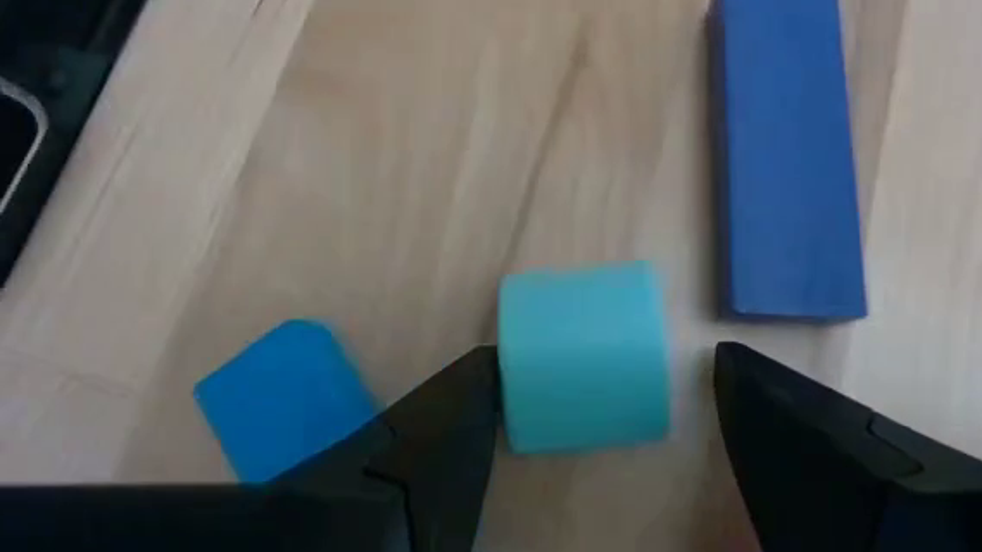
Prompt: To slide the teal block at (584, 357) until it touches the long blue bar, which way, left or right, must the teal block at (584, 357) be pushed as seen in the image?
Options: right | left
Response: right

Prompt: Laying a cloth over one half of the frame, left or right, which half leaves the long blue bar uncovered?
Options: right | left
Response: left

Prompt: Quick one: tapping the teal block at (584, 357) to move it farther from the blue block at (283, 395). right or left side, as seen in the image?
Options: left | right
Response: left

Prompt: A card covers exactly one half of the image, right or left. Which half must it be if the blue block at (283, 395) is showing?
Options: right | left
Response: right

